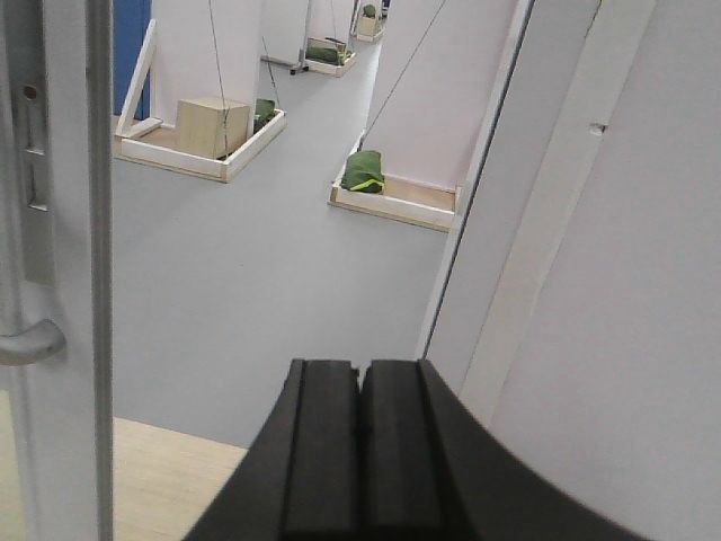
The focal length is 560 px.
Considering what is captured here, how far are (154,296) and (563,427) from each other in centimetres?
160.6

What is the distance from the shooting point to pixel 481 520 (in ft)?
0.218

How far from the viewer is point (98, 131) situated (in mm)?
411

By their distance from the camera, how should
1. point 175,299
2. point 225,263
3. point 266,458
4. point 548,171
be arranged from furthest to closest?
point 225,263, point 175,299, point 548,171, point 266,458

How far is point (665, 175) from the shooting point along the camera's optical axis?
35.1cm

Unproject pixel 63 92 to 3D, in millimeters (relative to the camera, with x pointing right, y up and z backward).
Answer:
(-205, 111, -392)

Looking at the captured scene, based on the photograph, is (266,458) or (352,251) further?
(352,251)

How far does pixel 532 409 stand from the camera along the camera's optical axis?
440mm

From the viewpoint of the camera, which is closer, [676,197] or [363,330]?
[676,197]

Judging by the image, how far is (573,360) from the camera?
0.417 m

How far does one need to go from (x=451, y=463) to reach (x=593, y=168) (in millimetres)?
317

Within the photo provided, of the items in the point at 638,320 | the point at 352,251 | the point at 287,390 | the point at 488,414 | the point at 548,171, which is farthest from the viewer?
the point at 352,251

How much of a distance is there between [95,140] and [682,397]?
476 millimetres

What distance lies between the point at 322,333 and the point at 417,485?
175.6cm

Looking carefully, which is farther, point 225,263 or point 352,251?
point 352,251

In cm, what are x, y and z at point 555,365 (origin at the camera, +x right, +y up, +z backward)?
(15.0, -8.6, -42.0)

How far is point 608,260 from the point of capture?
0.380 m

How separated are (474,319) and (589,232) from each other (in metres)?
0.098

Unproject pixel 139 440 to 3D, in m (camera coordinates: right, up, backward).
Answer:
(-0.505, -0.438, -1.301)

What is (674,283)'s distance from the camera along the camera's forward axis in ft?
1.251

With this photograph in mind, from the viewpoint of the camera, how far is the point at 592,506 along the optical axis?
473 mm

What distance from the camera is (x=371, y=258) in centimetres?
232.7

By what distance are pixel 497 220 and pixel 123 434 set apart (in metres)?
1.228
